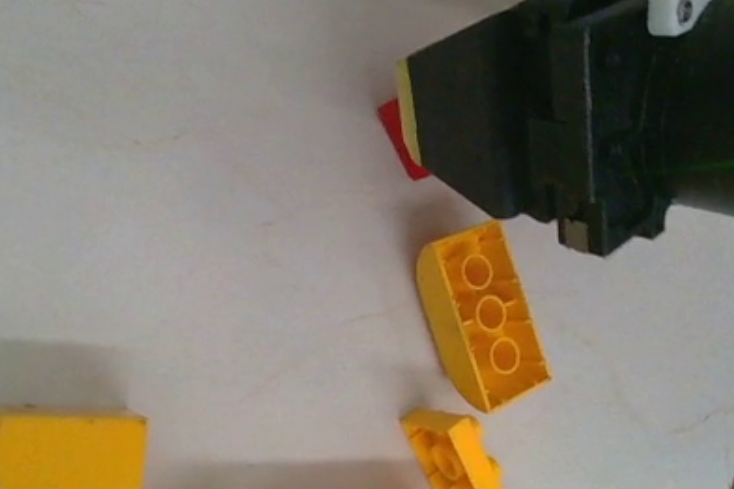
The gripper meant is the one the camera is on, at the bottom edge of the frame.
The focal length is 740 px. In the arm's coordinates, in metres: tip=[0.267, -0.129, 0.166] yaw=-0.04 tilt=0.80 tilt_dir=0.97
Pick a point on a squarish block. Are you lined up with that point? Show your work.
Squarish block: pixel (64, 467)
Where the gripper would land if lowered vertically: (149, 421)
Error right in the image ≈ -0.021 m
Error up in the image ≈ -0.010 m
Image right, in the arm's axes = (cos(yaw), sin(yaw)) = (cos(-0.04), sin(-0.04)) = (0.999, -0.040)
Image up, in the arm's axes = (-sin(yaw), cos(yaw)) = (0.040, 0.999)
Move = error right · image right + error up · image up = -0.021 · (0.999, -0.040) + (-0.010) · (0.040, 0.999) = (-0.021, -0.009) m
New position = tip + move = (0.267, -0.129) + (-0.021, -0.009) = (0.246, -0.138) m
Distance to move = √((-0.021)² + (-0.009)²) = 0.023 m
Lined up (within 0.02 m)? 0.023 ≥ 0.02, so no
